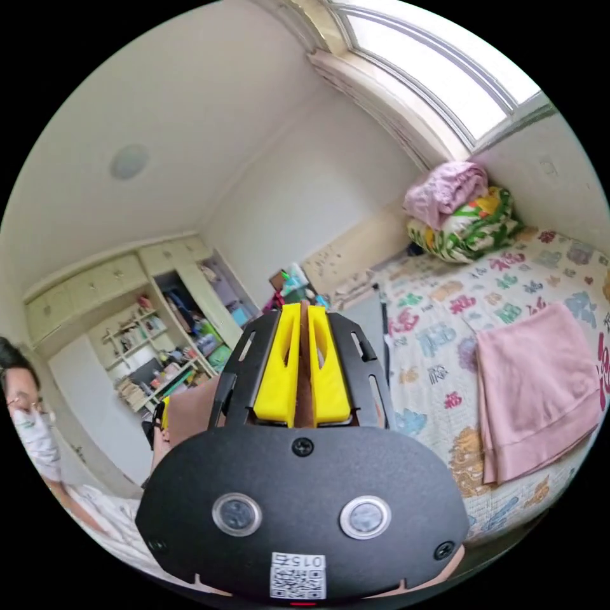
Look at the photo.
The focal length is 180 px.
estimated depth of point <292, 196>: 9.7 ft
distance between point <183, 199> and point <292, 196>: 7.2 ft
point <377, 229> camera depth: 8.7 ft
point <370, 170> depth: 7.5 ft
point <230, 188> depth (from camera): 10.7 ft
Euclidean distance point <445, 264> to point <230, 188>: 13.9 ft
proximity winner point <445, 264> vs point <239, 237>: point <445, 264>
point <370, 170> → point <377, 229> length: 3.3 ft
